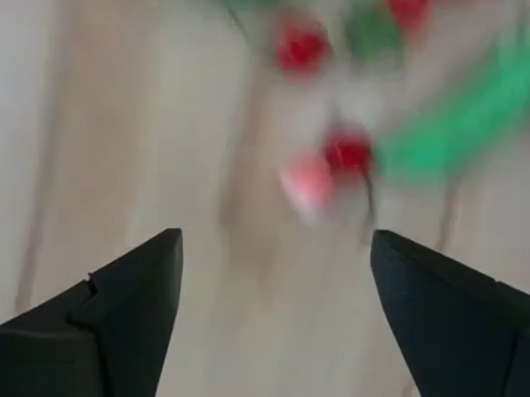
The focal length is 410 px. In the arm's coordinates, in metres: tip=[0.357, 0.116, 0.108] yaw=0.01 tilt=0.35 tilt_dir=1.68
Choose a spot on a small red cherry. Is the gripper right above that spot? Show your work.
Small red cherry: at (303, 45)
Going straight down, the gripper lands at: (269, 212)
Offset right in the picture ≈ 0.016 m
Offset up in the picture ≈ 0.079 m
Picture right, in the arm's axes = (cos(yaw), sin(yaw)) = (cos(0.01), sin(0.01)) = (1.000, 0.010)
Picture up, in the arm's axes = (-sin(yaw), cos(yaw)) = (-0.010, 1.000)
Move = offset right * picture right + offset up * picture up = 0.016 * (1.000, 0.010) + 0.079 * (-0.010, 1.000) = (0.015, 0.079) m
Target = tip + move = (0.357, 0.116) + (0.015, 0.079) = (0.372, 0.195) m
Length of the move = sqrt(0.015^2 + 0.079^2) = 0.080 m
Lined up (within 0.02 m)? 0.080 >= 0.02, so no
